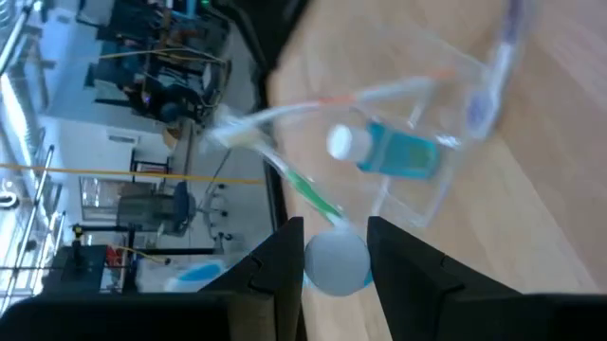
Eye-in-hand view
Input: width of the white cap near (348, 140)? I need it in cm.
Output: It measures about 2.1 centimetres.
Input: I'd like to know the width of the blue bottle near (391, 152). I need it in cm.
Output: I'd put it at 3.2 centimetres.
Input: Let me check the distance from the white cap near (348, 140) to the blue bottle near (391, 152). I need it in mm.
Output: I get 34 millimetres.
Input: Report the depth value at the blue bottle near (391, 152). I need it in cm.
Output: Looks like 20.8 centimetres.
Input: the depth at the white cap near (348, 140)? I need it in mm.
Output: 196 millimetres.
